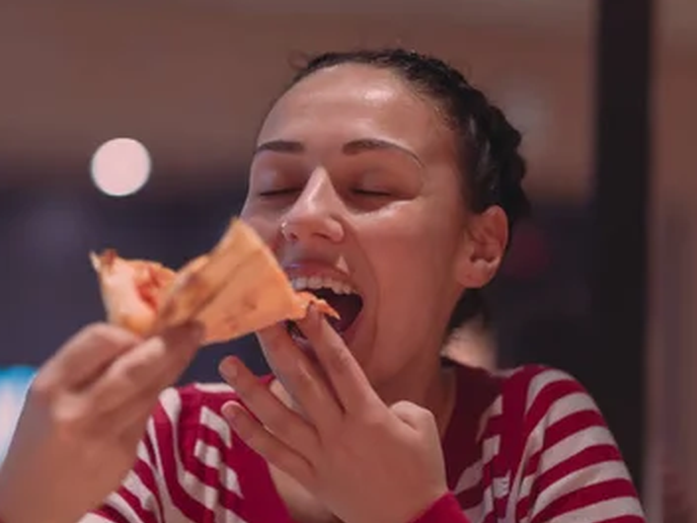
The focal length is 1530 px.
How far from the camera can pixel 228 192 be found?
268 inches

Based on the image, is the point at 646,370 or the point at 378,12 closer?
the point at 646,370

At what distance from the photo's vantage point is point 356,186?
1.11m

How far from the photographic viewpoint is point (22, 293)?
664 cm

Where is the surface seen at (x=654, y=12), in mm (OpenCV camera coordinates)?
(391, -318, 1951)

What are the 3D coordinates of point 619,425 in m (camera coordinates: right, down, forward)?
(0.32, 0.19, 1.80)

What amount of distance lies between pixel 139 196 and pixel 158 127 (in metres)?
0.32

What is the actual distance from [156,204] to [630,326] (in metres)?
5.09

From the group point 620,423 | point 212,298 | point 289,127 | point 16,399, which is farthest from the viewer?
point 16,399

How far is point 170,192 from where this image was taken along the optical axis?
678 centimetres

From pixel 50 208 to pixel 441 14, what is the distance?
1.91 metres

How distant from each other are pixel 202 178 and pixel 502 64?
4.83 ft

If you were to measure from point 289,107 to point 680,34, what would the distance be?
595cm

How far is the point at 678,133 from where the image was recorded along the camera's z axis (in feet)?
23.5

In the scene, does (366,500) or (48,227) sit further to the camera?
(48,227)

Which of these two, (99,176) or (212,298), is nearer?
(212,298)

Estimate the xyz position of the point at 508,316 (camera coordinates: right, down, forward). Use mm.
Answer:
(641, 222, 6132)

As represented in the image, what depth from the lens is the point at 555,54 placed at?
23.1 ft

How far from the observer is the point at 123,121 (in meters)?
6.64

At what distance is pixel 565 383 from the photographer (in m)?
1.18

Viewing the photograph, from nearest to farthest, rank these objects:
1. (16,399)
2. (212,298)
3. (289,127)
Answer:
(212,298), (289,127), (16,399)

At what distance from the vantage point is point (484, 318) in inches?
55.6

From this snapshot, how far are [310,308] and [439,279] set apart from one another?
0.65 feet
